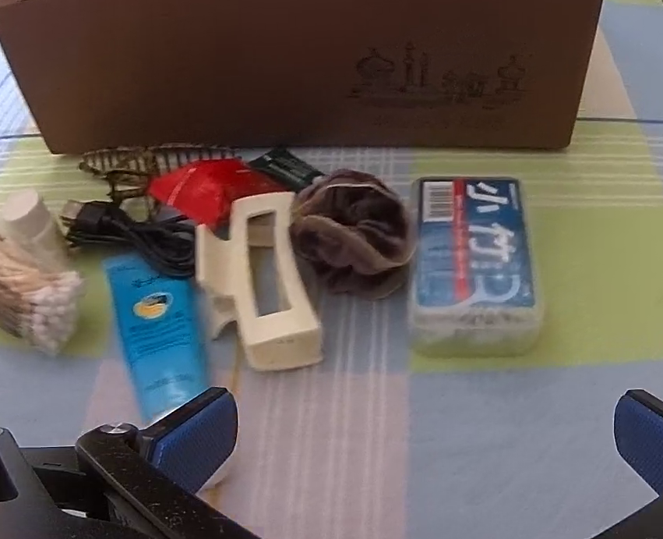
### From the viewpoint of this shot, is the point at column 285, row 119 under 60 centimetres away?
yes

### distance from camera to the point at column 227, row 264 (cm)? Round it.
25 centimetres

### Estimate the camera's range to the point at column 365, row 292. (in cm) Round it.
26 centimetres

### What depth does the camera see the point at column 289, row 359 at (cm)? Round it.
24 centimetres

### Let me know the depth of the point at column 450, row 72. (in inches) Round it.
11 inches

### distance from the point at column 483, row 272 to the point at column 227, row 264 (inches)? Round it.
4 inches

